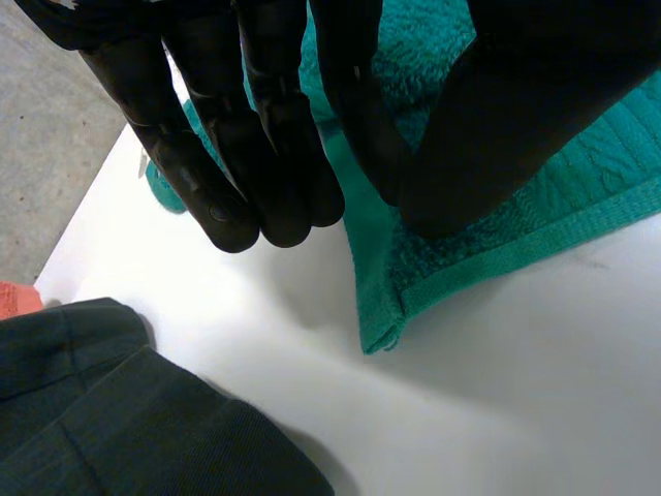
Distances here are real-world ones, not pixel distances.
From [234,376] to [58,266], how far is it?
14.04 inches

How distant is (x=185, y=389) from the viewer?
110mm

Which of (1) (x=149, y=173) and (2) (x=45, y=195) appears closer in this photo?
(1) (x=149, y=173)

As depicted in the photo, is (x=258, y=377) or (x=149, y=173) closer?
(x=258, y=377)

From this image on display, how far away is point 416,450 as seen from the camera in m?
0.098

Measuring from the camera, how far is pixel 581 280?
0.093 meters

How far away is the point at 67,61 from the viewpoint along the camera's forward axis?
45.7 cm

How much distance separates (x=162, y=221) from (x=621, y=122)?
0.829ft

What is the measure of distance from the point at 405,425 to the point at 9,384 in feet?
0.522

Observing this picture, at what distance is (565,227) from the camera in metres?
0.099

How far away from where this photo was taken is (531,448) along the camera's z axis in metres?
0.084

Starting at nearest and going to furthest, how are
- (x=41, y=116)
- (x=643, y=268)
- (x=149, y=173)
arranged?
(x=643, y=268), (x=149, y=173), (x=41, y=116)

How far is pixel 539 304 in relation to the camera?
0.316 feet

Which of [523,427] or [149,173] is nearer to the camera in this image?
[523,427]

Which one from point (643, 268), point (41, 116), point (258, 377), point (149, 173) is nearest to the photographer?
point (643, 268)

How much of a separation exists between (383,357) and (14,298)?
0.334 metres

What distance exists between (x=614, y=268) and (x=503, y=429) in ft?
0.143

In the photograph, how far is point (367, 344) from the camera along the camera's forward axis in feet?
0.381

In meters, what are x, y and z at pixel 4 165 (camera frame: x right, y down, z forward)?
(-0.347, -0.091, 0.427)

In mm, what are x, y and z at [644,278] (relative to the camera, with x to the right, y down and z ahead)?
(67, 6, 86)

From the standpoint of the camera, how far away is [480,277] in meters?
0.105

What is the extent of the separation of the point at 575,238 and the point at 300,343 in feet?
0.289

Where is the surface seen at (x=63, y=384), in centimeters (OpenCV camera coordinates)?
(-11.4, 5.7, 17.1)
